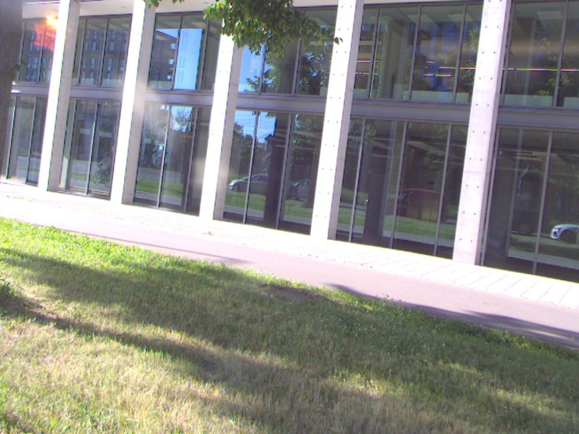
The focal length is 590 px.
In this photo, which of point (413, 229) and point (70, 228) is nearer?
point (70, 228)

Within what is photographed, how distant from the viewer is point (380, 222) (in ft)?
60.7

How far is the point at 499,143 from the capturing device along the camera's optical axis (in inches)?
602

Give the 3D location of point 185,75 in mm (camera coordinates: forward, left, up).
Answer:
(20933, 3730, 4872)

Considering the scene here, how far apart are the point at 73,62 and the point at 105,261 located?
15.0 metres

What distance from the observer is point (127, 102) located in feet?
62.7

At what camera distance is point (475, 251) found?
13.6 meters

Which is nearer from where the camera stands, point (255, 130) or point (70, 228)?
point (70, 228)

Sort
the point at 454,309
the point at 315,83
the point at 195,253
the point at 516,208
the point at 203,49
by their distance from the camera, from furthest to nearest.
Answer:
the point at 315,83, the point at 203,49, the point at 516,208, the point at 195,253, the point at 454,309

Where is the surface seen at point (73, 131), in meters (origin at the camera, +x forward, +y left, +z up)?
(23.33, 8.60, 3.28)

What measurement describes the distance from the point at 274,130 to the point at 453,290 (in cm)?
1149

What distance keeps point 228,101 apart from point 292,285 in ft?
31.3

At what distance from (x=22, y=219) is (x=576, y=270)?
13.9m

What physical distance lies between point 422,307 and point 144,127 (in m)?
15.6

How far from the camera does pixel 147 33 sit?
19.0 metres

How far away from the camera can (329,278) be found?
999 cm

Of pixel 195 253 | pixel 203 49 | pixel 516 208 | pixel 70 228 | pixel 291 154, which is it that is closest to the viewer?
pixel 195 253

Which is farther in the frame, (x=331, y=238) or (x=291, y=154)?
(x=291, y=154)

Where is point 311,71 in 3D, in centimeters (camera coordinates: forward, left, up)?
(3025, -110, 725)

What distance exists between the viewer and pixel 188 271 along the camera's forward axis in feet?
29.2

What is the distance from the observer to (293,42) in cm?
595

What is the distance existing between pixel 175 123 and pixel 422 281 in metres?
12.7

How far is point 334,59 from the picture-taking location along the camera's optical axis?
15.4 metres
